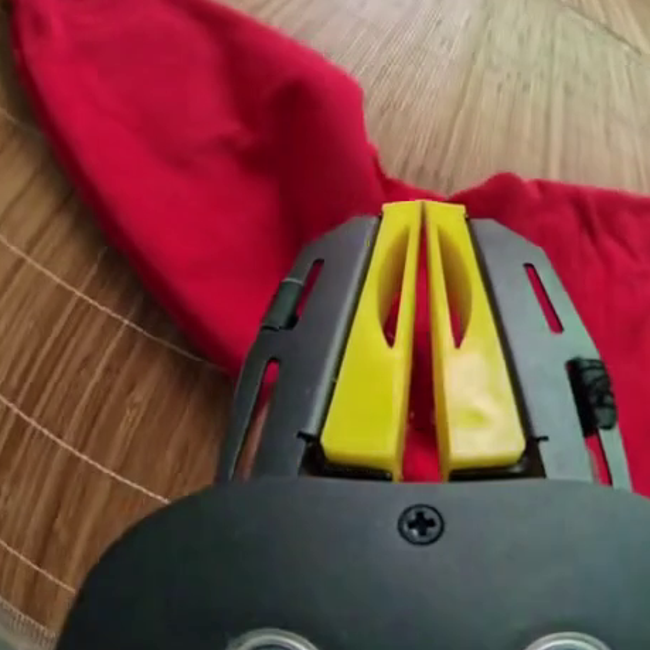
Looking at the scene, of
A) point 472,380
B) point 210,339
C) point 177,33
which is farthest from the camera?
point 177,33

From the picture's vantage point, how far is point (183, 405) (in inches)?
7.21

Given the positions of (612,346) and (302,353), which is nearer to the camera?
(302,353)

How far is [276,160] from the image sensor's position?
20.1cm

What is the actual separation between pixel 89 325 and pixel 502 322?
0.183m

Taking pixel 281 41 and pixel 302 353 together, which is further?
pixel 281 41

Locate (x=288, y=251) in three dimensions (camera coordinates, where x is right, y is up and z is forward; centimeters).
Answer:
(-1.8, 3.5, 19.3)

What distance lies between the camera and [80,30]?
20.0 centimetres

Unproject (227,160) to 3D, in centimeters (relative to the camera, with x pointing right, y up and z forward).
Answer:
(-5.5, 8.3, 20.1)

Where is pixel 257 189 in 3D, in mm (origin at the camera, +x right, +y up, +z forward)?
(-37, 68, 199)

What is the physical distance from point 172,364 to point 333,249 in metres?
0.119

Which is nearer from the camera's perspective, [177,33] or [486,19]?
[177,33]

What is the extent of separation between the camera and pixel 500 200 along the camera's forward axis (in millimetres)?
214

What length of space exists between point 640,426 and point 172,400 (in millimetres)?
258

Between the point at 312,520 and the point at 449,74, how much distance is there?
32.5 centimetres

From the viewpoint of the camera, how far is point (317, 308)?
0.090m

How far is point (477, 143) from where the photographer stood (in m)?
0.251

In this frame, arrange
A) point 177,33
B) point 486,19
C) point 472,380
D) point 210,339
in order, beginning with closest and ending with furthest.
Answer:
1. point 472,380
2. point 210,339
3. point 177,33
4. point 486,19

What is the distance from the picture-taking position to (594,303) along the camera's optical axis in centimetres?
21.6

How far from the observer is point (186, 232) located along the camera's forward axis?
18.7 centimetres

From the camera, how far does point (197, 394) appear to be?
0.186m

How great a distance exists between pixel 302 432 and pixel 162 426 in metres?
0.130

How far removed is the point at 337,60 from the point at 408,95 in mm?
60
